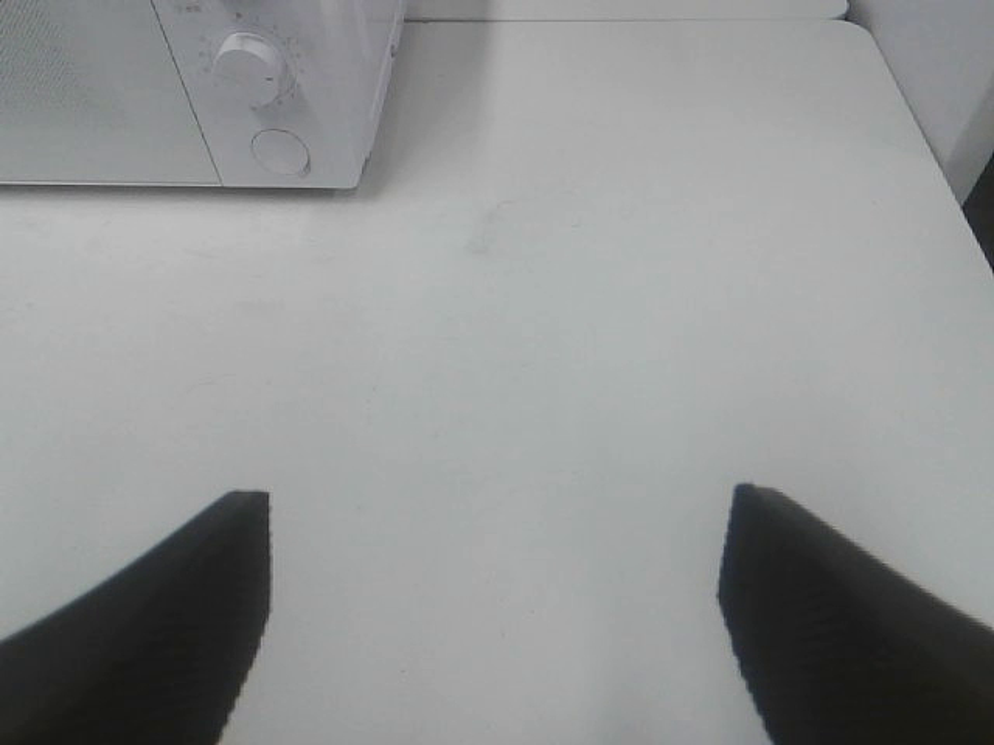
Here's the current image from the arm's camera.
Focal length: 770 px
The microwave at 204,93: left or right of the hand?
left
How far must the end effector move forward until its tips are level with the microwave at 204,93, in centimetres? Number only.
39.6
